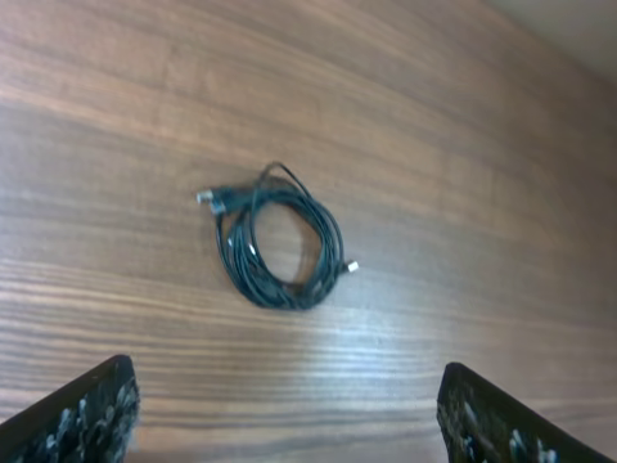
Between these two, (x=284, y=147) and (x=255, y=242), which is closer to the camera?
(x=255, y=242)

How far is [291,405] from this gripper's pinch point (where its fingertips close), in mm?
334

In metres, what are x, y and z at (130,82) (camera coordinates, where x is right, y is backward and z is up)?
(-0.158, -0.363, 0.132)

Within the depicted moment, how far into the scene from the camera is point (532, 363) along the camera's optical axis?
610mm

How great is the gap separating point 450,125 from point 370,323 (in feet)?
1.01

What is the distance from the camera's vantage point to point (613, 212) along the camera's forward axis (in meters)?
0.82

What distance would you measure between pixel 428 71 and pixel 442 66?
35 mm

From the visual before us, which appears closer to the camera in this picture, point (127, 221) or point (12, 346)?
point (12, 346)

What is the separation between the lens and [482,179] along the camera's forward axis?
61.2 cm

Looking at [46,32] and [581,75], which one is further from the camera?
[581,75]

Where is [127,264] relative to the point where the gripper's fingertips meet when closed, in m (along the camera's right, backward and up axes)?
(-0.146, -0.245, 0.007)

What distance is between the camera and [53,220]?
1.037ft

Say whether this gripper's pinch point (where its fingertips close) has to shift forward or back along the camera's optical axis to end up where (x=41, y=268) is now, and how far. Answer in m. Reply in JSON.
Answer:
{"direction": "forward", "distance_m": 0.212}

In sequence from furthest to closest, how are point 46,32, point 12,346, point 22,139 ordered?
1. point 46,32
2. point 22,139
3. point 12,346

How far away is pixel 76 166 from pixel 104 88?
2.94 inches

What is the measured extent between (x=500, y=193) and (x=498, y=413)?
2.032 ft

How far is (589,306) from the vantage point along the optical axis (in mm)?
717

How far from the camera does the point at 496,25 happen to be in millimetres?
695

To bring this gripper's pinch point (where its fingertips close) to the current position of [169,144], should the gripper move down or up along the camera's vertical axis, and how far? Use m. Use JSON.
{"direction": "up", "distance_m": 0.113}

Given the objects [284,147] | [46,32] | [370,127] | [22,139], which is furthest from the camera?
[370,127]

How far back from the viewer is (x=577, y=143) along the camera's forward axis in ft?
2.56

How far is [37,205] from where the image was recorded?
312 millimetres

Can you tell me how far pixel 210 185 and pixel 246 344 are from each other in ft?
0.49

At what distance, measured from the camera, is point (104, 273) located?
330 millimetres

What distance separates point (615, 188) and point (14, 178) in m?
0.98

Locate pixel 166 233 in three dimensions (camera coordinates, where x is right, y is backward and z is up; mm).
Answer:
(-125, -361, -2)

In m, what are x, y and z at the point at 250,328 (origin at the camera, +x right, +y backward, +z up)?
(-0.055, -0.389, -0.091)
